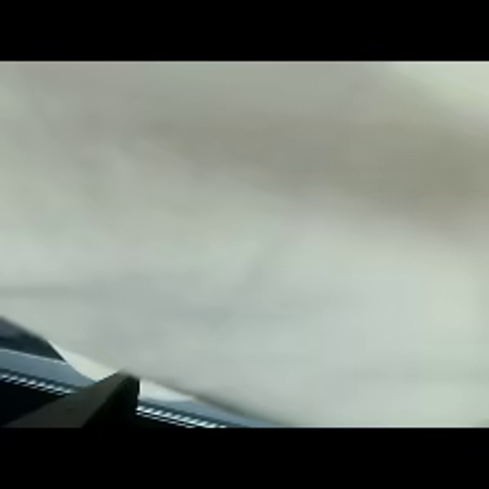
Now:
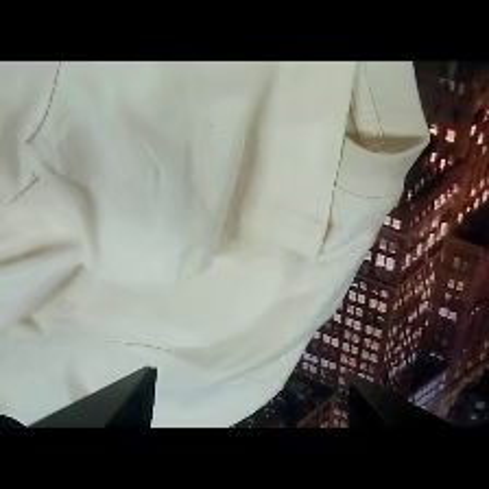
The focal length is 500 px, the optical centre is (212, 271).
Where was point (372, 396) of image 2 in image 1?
on the gripper
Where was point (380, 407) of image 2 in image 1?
on the gripper
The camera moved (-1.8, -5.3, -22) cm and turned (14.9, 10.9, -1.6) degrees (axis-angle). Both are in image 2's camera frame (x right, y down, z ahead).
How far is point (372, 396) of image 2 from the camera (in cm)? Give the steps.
In image 1: it moves with the camera, so can't triangulate
Depth by eye ≈ 13.0 cm
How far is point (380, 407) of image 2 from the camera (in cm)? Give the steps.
In image 1: it moves with the camera, so can't triangulate
Depth by eye ≈ 12.2 cm
